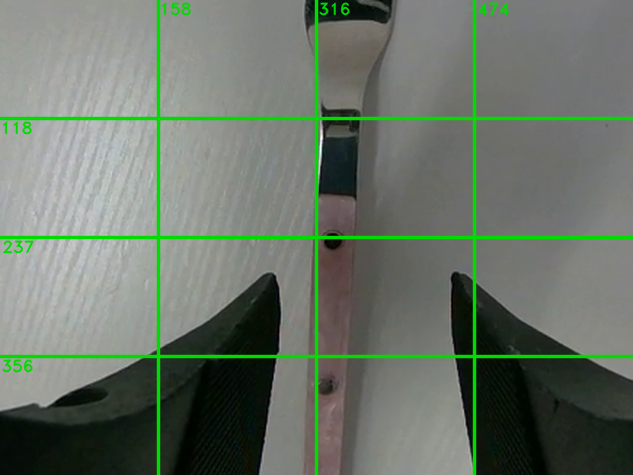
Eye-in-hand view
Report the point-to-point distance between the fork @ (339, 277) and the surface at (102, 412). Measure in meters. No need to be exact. Estimated: 0.10 meters.
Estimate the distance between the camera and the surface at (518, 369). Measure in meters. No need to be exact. Close to 0.09 meters.
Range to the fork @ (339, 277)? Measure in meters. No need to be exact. It's roughly 0.16 meters from the lens.
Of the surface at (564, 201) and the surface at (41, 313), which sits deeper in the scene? The surface at (41, 313), I'd say.
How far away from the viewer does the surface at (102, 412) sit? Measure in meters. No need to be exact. Roughly 0.07 meters from the viewpoint.
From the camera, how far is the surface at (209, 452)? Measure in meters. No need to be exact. Around 0.09 meters.
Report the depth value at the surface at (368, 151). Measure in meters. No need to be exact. 0.16 meters or so.
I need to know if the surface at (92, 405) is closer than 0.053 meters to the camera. nope
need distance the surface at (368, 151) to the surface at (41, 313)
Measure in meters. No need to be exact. Somewhere around 0.11 meters.
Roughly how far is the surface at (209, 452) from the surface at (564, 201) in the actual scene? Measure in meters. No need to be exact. Roughly 0.12 meters.
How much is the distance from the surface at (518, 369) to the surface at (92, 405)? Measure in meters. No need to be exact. It's about 0.06 meters.
